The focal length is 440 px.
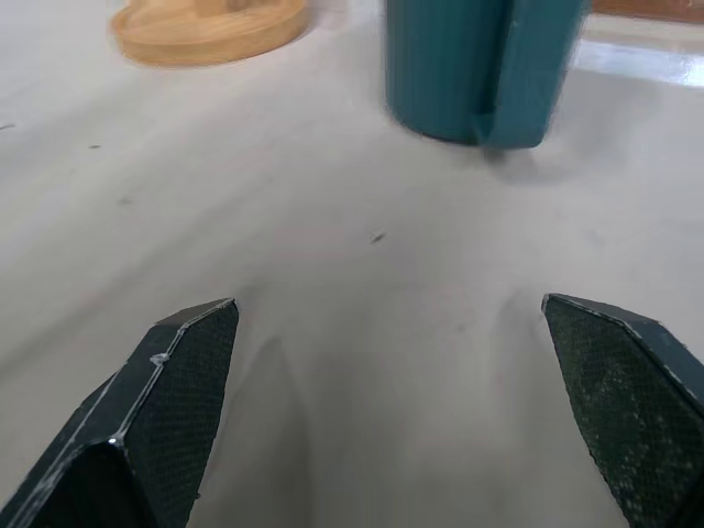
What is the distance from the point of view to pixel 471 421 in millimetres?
97

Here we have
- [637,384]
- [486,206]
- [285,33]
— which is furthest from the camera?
[285,33]

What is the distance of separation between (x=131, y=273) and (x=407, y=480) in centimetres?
9.7

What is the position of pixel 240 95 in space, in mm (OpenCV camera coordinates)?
(-51, -81, 209)

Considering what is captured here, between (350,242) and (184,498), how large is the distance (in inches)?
3.33

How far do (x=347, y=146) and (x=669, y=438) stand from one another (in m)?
0.14

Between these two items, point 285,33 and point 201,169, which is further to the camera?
point 285,33

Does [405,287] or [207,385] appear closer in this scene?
[207,385]

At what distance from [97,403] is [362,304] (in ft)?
0.23

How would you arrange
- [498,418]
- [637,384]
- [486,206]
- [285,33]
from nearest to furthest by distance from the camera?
[637,384]
[498,418]
[486,206]
[285,33]

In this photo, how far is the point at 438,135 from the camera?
170 mm

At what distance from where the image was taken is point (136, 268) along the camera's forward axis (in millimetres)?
131

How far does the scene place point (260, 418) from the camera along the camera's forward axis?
9.9 cm

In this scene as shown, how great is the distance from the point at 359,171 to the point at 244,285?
0.208 feet

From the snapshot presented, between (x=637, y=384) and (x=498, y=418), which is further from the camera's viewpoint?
(x=498, y=418)

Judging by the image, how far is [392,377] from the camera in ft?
0.34

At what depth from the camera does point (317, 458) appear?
93mm

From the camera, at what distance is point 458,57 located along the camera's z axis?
0.465ft

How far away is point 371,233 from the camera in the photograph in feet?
0.45

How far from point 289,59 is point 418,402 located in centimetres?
20.0

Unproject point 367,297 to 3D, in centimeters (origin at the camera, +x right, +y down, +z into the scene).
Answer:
(0.6, 0.9, 12.1)

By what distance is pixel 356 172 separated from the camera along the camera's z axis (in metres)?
0.16

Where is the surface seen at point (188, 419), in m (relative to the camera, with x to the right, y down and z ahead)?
(-0.027, 0.027, 0.073)
